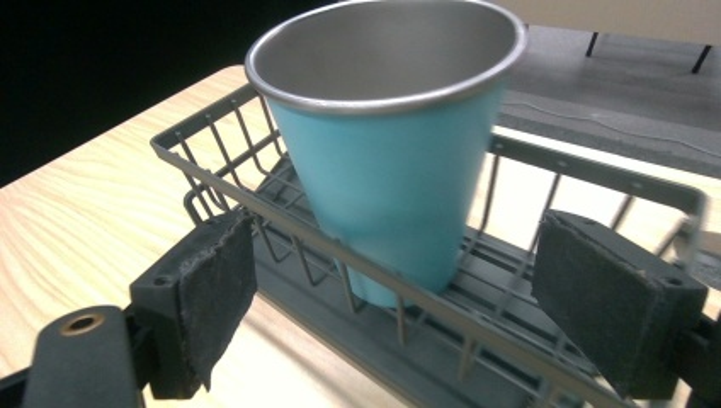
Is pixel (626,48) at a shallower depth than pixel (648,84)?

no

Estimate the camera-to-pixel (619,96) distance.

Depth: 146 centimetres.

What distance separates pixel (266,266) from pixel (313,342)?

It's about 6 centimetres.

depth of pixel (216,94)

Somewhere near 46 centimetres.

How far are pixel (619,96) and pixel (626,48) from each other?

Looks like 48 centimetres.

